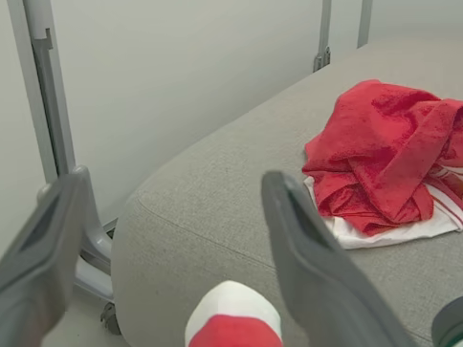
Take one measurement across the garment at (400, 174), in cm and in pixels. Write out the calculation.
Real span ≈ 15.9 cm
Edge pixels: (381, 83), (414, 238)
Span in the image = √((414 − 381)² + (238 − 83)²) = 158 px
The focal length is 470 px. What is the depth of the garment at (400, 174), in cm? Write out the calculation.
Depth = focal length × real span ÷ span in the image = 470 × 15.9 ÷ 158 = 47.3 cm
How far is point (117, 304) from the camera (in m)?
0.656
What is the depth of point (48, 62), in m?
0.767
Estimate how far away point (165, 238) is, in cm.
55.1
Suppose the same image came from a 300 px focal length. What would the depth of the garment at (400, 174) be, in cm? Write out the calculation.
Depth = focal length × real span ÷ span in the image = 300 × 15.9 ÷ 158 = 30.2 cm
